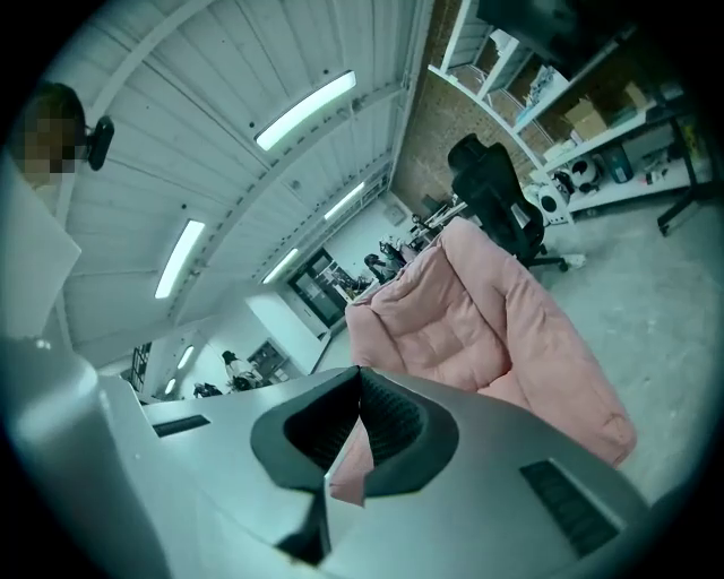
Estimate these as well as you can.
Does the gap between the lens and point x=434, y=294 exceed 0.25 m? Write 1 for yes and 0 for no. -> 1
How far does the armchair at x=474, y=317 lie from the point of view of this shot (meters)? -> 0.48 m
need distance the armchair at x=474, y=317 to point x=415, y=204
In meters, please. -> 4.90 m
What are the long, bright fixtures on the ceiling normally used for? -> Lighting the room.
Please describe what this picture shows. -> The picture is a wide-angle view from a gripper in a large indoor workspace, with a pink padded armchair, a black office chair, shelving against a brick wall and long ceiling lights.
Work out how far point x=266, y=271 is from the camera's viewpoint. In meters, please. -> 4.10 m
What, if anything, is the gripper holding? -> The gripper does not appear to be holding anything.
